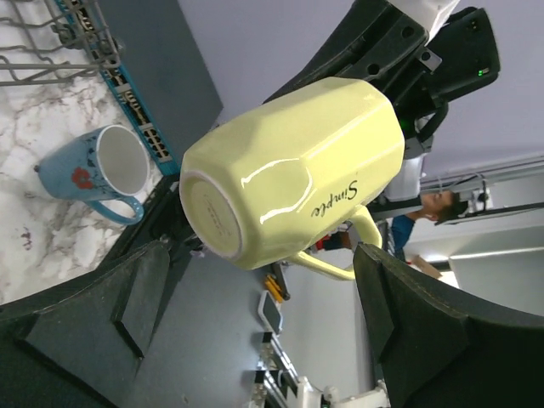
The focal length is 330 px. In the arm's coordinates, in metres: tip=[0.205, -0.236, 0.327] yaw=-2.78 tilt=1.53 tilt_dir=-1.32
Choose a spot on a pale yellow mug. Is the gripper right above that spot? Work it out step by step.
Pale yellow mug: at (295, 167)
Going straight down, the gripper lands at: (259, 250)
Gap right in the picture ≈ -0.016 m, ignoring height (the point only appears right of the landing spot because of the viewpoint)
Gap up in the picture ≈ 0.028 m
Picture right, in the arm's axes = (cos(yaw), sin(yaw)) = (cos(-2.78), sin(-2.78)) = (-0.935, -0.354)
Picture up, in the arm's axes = (-sin(yaw), cos(yaw)) = (0.354, -0.935)
Move = gap right × picture right + gap up × picture up = -0.016 × (-0.935, -0.354) + 0.028 × (0.354, -0.935) = (0.025, -0.021) m
New position = tip + move = (0.205, -0.236) + (0.025, -0.021) = (0.230, -0.257) m
Length of the move = √(0.025² + (-0.021)²) = 0.033 m
Lined up (within 0.02 m)? 0.033 ≥ 0.02, so no
